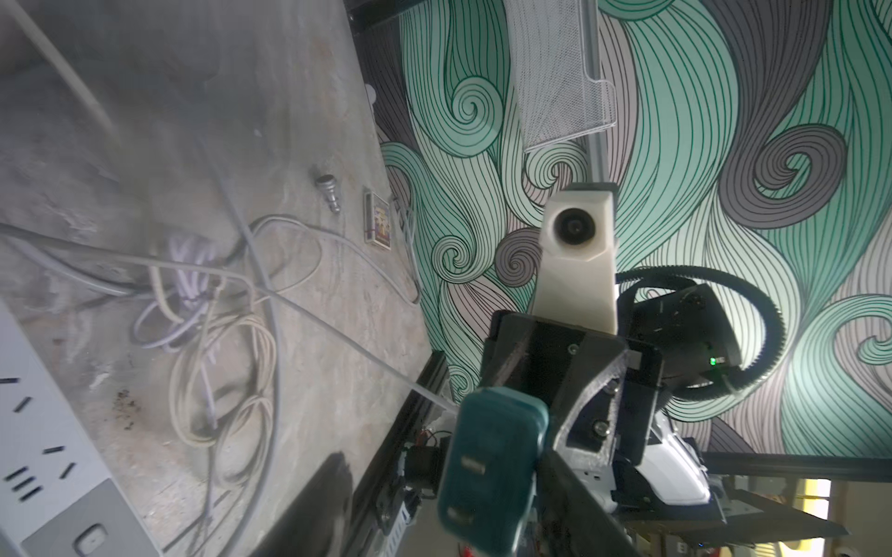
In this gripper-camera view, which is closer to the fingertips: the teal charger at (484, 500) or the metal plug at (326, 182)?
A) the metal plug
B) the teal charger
B

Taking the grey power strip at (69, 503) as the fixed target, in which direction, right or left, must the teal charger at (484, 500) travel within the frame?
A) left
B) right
A

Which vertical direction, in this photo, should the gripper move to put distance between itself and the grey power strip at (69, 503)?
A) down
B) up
B

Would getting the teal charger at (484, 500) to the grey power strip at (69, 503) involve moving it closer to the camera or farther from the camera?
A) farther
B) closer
A

